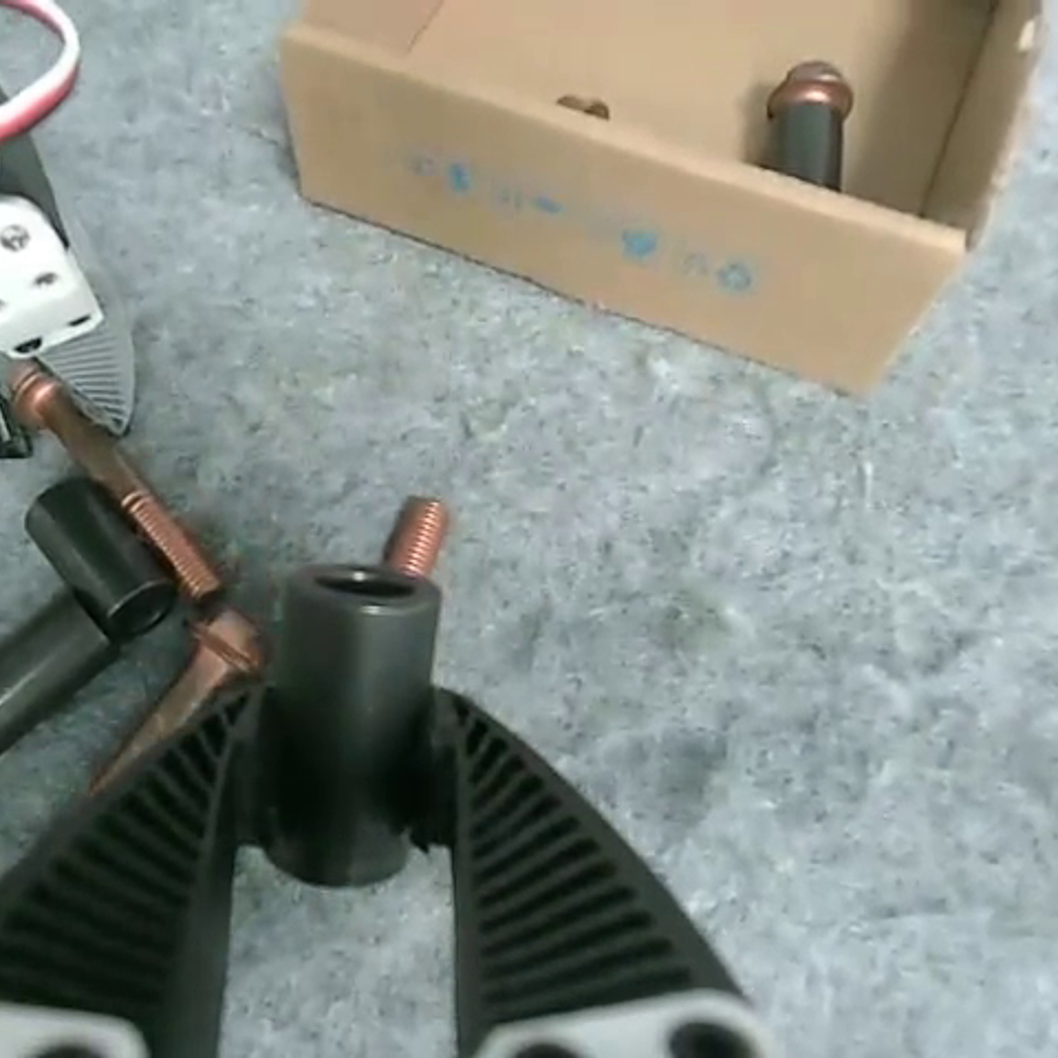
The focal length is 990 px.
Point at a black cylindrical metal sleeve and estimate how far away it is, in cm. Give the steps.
Position in the image: (80, 530)
Edges: (47, 490), (155, 624)
Span in pixels = sqrt((155 - 47)^2 + (624 - 490)^2) = 172 px
Real span: about 3.8 cm
Distance = focal length * real span / span in pixels = 990 * 3.8 / 172 = 21.9 cm
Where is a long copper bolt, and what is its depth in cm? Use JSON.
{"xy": [42, 406], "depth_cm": 22.8}
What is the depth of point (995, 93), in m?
0.227
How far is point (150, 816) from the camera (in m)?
0.100
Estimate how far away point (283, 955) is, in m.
0.184
